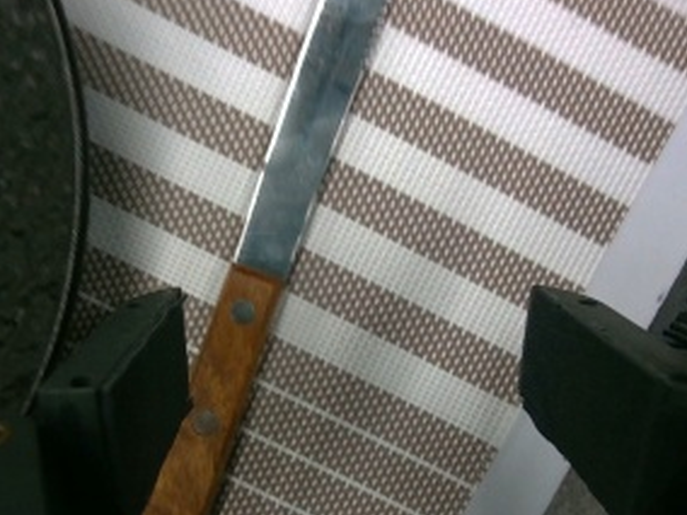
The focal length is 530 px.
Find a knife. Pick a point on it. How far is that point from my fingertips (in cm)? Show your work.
Where the fingertips would meet: pixel (359, 318), depth ≈ 11.4 cm
Knife: pixel (320, 88), depth ≈ 12.9 cm
Ahead = object depth - fingertip depth = 12.9 - 11.4 = 1.5 cm
Right of the fingertips ≈ -0.8 cm
Down from the fingertips ≈ -5.5 cm
Distance = sqrt(ahead^2 + right^2 + down^2) = sqrt(1.5^2 + (-0.8)^2 + (-5.5)^2) = 5.8 cm
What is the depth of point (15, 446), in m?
0.06
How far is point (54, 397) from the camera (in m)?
0.06
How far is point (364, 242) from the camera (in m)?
0.14
